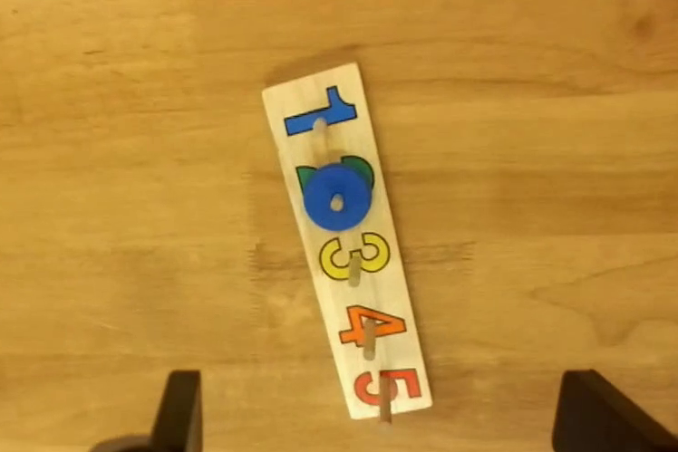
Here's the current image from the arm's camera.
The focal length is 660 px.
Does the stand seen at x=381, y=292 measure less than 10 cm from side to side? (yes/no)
yes
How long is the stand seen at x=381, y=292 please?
19.7 cm
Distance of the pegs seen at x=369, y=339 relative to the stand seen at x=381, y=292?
3.1 cm
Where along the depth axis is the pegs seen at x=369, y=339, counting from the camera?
41.6 cm
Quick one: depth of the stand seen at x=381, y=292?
40.6 cm
